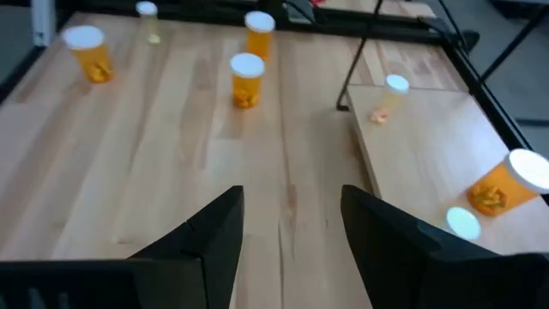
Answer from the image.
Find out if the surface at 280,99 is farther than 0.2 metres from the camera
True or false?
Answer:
True.
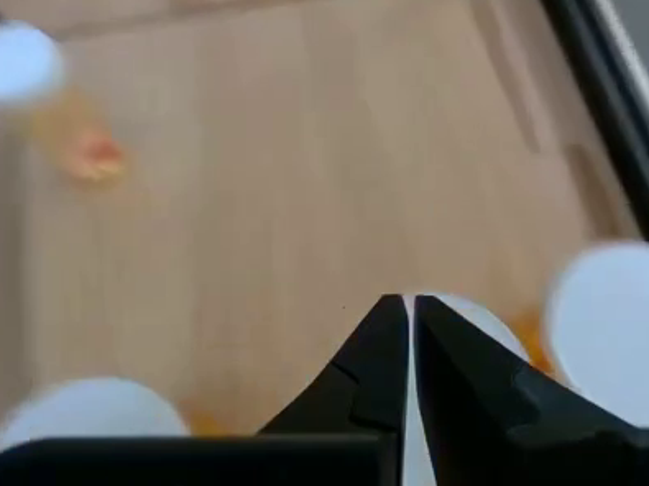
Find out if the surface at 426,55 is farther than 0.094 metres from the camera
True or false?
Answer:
True.
